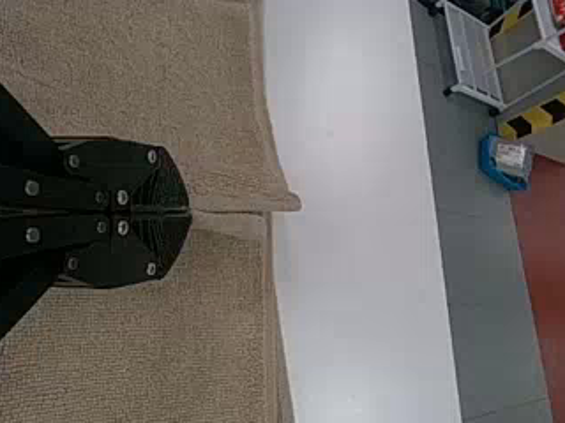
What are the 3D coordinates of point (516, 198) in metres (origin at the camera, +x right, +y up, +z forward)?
(1.262, 0.072, 1.952)

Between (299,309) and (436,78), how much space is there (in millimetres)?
1917

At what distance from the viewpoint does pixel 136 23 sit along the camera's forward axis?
11.12 inches

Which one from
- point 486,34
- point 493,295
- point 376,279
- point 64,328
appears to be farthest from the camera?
point 486,34

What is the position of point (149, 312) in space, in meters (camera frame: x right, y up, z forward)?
(-0.079, -0.061, 0.237)

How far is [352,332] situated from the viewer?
12.02 inches

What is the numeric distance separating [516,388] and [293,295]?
175.2cm

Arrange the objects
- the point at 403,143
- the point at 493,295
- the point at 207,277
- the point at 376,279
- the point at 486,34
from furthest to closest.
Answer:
1. the point at 486,34
2. the point at 493,295
3. the point at 403,143
4. the point at 376,279
5. the point at 207,277

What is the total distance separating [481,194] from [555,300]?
72.3 centimetres

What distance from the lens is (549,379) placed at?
168.1 centimetres

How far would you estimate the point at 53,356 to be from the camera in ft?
0.693

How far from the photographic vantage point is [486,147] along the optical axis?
72.63 inches

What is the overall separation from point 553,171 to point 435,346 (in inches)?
97.97

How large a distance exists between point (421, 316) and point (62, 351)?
0.278 meters

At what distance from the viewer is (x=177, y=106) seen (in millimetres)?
281

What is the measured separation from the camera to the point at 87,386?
0.215m

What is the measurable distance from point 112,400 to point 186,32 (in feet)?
0.839

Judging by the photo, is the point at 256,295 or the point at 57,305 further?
the point at 256,295

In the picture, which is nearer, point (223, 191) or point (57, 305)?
point (57, 305)

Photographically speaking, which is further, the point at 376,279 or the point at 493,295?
the point at 493,295

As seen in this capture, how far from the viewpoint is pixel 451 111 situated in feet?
6.086

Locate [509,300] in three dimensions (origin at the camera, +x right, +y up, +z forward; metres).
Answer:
(1.058, -0.417, 1.691)

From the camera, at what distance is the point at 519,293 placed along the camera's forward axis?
1.740 m
